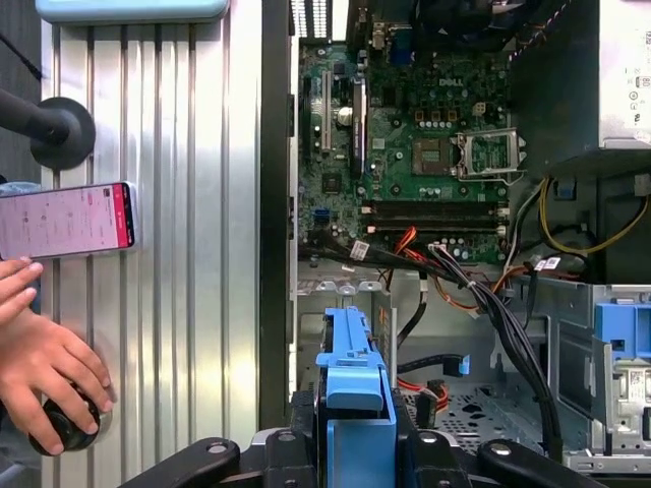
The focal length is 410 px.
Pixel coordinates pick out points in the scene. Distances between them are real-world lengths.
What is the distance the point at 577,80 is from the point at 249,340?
16.04 inches

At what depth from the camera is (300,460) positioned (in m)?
0.094

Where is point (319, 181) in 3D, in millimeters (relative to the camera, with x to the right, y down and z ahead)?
(-4, -74, 449)

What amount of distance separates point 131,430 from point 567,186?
57.6 centimetres

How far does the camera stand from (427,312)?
18.32 inches

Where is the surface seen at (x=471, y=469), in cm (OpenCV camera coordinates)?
(3.7, 5.6, 10.0)

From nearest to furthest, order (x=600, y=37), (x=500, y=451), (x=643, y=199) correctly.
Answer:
(x=500, y=451) → (x=600, y=37) → (x=643, y=199)

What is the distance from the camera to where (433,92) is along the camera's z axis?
0.447 m

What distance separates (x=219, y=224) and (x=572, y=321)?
0.362 m

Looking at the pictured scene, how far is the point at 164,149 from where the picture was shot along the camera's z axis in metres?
0.464

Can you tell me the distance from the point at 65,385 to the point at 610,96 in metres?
0.568

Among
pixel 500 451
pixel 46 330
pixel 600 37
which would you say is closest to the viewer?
pixel 500 451

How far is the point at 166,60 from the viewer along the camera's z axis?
18.30 inches

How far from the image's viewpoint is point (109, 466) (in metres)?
0.467

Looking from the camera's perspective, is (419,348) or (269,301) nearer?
(269,301)

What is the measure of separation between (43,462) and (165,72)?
47.6 centimetres

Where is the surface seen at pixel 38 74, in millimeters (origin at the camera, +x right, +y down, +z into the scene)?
(-338, -206, 473)

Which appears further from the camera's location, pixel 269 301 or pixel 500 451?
pixel 269 301

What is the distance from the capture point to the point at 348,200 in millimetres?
449

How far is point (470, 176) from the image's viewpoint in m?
0.446

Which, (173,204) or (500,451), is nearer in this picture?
(500,451)

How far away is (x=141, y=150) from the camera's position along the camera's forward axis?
464 millimetres
